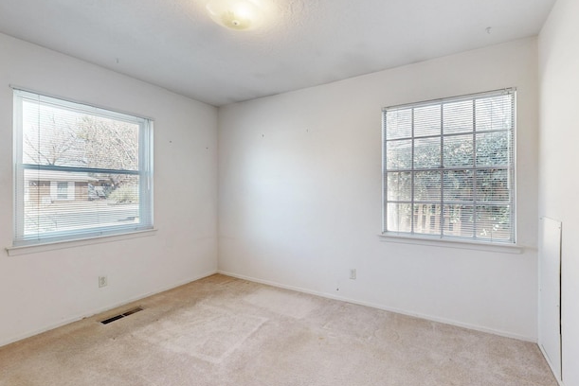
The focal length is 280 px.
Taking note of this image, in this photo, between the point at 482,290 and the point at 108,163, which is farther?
the point at 108,163

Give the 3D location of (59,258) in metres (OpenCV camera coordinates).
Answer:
(-2.17, 0.62, 2.67)

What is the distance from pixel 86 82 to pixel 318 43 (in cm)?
234

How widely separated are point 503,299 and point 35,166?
4.31 metres

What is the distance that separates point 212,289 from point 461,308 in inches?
109

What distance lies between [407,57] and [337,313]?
2.66 meters

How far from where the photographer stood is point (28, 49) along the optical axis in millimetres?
2461

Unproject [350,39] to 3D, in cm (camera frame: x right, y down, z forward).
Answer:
(51, -131, 240)

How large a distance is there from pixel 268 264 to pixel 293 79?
2405mm

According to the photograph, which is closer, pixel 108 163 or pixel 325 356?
pixel 325 356

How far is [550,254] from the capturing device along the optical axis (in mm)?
2085

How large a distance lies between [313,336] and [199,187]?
257cm

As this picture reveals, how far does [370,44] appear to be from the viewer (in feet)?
8.20

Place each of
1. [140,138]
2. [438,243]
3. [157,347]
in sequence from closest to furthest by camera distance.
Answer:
[157,347]
[438,243]
[140,138]

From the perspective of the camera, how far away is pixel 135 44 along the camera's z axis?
249 cm

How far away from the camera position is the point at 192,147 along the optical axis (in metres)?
3.99

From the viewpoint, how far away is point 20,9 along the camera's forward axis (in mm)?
2009

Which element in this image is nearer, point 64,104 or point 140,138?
point 64,104

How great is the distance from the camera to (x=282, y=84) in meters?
3.44

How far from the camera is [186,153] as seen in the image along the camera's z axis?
12.8ft

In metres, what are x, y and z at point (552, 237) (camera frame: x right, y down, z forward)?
(1.86, 0.32, 2.02)

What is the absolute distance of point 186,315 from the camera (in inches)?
115

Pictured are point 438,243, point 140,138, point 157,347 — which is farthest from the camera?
point 140,138
